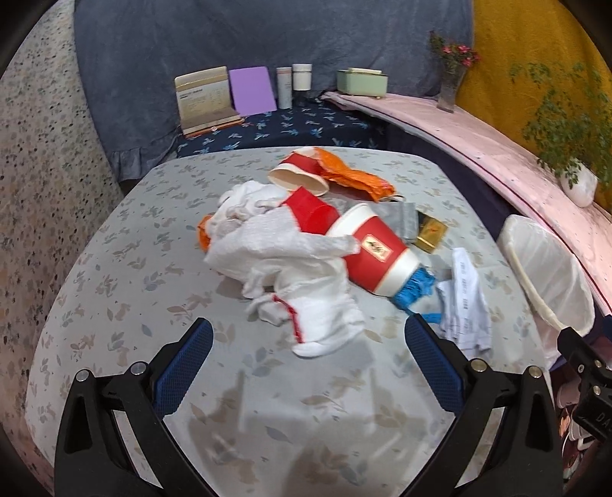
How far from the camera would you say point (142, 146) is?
2.161 feet

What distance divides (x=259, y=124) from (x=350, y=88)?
15.84 inches

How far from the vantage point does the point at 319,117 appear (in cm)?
76.2

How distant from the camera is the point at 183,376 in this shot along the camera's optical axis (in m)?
0.07

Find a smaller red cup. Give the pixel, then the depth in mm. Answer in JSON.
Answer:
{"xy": [300, 173], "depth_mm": 319}

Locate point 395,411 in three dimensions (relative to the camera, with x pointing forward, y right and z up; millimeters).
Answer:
(142, 69, -127)

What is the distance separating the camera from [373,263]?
209 millimetres

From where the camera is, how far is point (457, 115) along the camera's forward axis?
82.3cm

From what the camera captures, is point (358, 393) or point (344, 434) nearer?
point (344, 434)

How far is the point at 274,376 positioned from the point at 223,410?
52mm

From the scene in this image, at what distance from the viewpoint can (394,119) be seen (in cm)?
60.6

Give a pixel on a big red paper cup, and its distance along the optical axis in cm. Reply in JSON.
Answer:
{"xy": [377, 254], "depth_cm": 20.8}

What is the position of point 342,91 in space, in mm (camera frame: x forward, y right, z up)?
(817, 147, 655)

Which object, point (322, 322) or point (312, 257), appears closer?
point (312, 257)

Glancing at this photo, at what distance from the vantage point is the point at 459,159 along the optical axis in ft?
1.48

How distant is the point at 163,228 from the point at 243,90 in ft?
2.44

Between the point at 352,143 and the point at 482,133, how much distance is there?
0.54 meters

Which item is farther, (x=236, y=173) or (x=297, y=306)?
(x=236, y=173)

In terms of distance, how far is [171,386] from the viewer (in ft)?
0.21

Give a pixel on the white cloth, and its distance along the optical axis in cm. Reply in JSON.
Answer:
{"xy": [306, 290], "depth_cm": 18.5}
